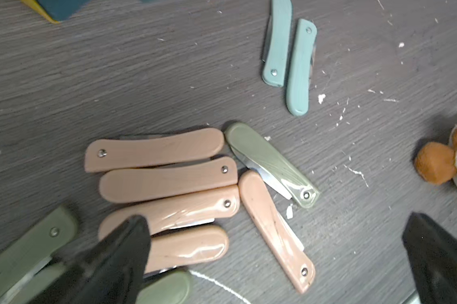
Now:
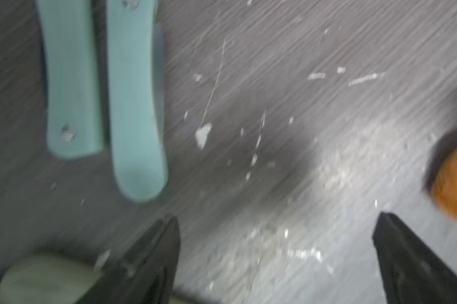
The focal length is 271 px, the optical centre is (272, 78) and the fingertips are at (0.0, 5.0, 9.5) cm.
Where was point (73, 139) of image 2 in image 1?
[275, 75]
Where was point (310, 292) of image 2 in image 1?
[357, 193]
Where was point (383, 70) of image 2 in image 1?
[398, 99]
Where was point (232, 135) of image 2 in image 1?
[333, 103]
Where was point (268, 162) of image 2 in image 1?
[346, 121]
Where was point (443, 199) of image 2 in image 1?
[420, 165]
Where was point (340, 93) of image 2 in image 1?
[380, 102]
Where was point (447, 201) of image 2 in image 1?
[421, 166]
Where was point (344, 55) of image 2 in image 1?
[383, 87]
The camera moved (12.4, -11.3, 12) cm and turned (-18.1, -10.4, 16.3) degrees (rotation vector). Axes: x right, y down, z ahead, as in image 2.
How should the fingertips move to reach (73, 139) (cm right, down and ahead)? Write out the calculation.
Match in image 1: (275, 75)
Lens distortion: small
With the camera's turn undone = (275, 75) rotated by (18.1, 10.4, -16.3) degrees = (312, -22)
Disparity in x = 312 - 73 = 239 px
Pixels from centre = 312 - 272 = 40 px
Depth = (focal length × move right - pixels from centre × move ahead) / disparity = (271 × 12.4 - 40 × 12) / 239 = (3360.4 - 480) / 239 = 2880.4 / 239 = 12.1 cm
Right of the camera = (x - centre x) × depth / focal length = (73 - 272) × 12.1 / 271 = -8.9 cm
Down from the camera = (y - centre y) × depth / focal length = (139 - 78) × 12.1 / 271 = 2.7 cm
From the fingertips = (right, down, depth) - fingertips = (-8.9, 2.7, 12.1) - (0.0, 5.0, 9.5) = (-8.9, -2.3, 2.6) cm
If I closed now, would that point be between the fingertips? no
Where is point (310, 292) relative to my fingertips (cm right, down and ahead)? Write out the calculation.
Match in image 1: (357, 193)
Lens distortion: small
With the camera's turn undone = (357, 193) rotated by (18.1, 10.4, -16.3) degrees = (425, 72)
Disparity in y = 72 - 292 = -220 px
Pixels from centre = 72 - 78 = -6 px
Depth = (focal length × move down - pixels from centre × move ahead) / disparity = (271 × (-11.3) - (-6) × 12) / (-220) = (-3062.3 - (-72)) / (-220) = -2990.3 / (-220) = 13.6 cm
Right of the camera ≈ 1.9 cm
Down from the camera ≈ 10.1 cm
From the fingertips = (right, down, depth) - fingertips = (1.9, 10.1, 13.6) - (0.0, 5.0, 9.5) = (1.9, 5.1, 4.1) cm
If I closed now, would that point be between the fingertips? no
